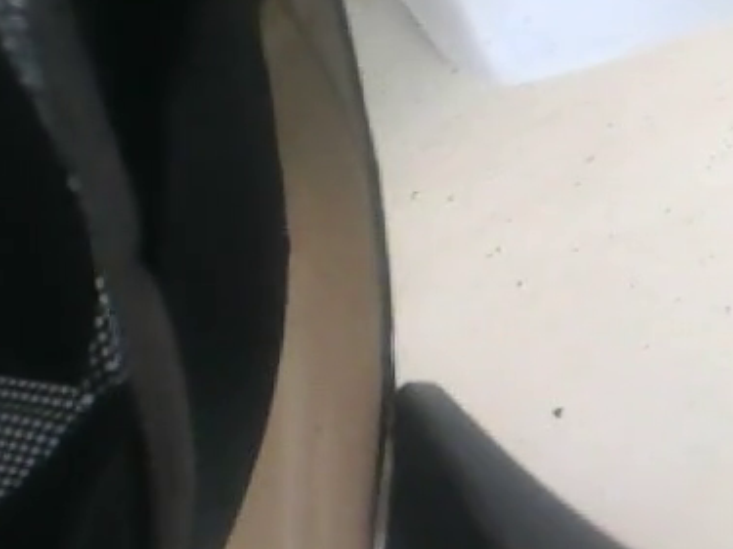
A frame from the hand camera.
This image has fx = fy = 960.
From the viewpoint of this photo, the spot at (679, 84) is 25.7 centimetres away.
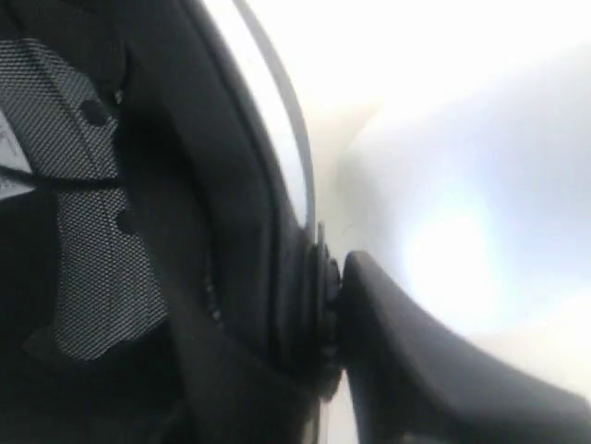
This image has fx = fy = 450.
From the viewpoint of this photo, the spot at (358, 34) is 31.5 centimetres away.
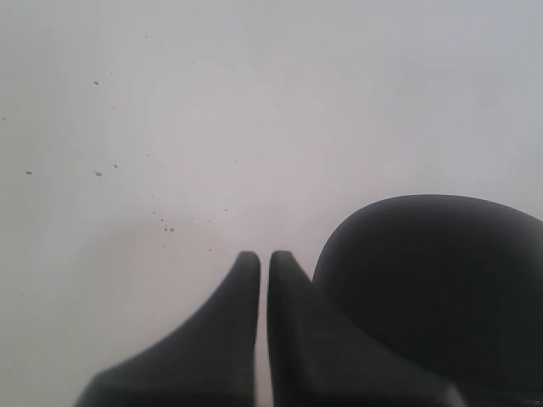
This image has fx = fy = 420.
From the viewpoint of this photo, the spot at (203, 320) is 7.7 centimetres away.
